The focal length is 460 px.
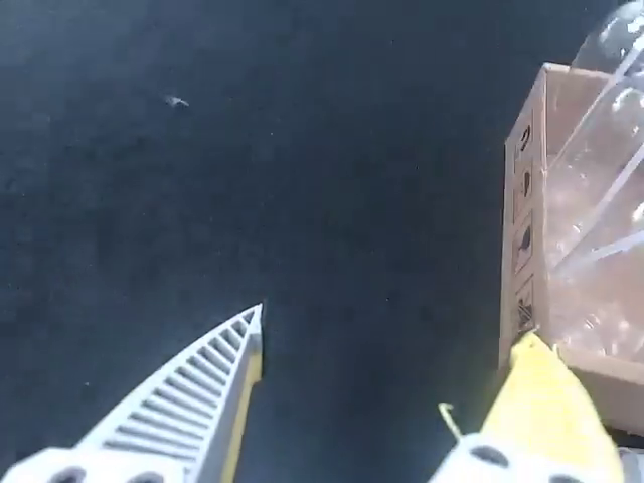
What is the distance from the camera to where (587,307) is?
0.697 feet

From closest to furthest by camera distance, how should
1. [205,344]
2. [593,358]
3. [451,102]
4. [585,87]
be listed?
1. [205,344]
2. [593,358]
3. [585,87]
4. [451,102]

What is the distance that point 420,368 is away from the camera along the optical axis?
7.67 inches

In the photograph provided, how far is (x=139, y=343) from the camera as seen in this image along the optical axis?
0.645ft

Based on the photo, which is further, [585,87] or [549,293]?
[585,87]

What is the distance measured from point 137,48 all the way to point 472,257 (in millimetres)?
248

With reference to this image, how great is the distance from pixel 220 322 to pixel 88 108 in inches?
6.37

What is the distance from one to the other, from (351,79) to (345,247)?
125 mm

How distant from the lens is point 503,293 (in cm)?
20.9

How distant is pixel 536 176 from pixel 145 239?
183mm

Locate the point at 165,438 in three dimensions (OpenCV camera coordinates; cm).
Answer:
(-2.6, 3.7, 8.4)

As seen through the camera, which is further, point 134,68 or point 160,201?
point 134,68

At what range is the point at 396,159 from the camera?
0.257 m

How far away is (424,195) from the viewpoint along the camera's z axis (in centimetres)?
24.4

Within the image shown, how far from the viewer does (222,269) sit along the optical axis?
21.7 cm

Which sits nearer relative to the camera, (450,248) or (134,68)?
(450,248)

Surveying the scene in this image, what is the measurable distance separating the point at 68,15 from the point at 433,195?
280mm

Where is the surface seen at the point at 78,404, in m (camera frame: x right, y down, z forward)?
(-0.092, 0.067, 0.183)

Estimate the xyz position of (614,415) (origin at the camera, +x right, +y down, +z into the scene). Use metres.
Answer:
(0.109, 0.065, 0.164)

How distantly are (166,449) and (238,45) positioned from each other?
28.2cm

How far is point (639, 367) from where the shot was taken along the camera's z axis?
5.59 inches

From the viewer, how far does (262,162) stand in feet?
0.832

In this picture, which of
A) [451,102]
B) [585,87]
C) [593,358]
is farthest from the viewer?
[451,102]
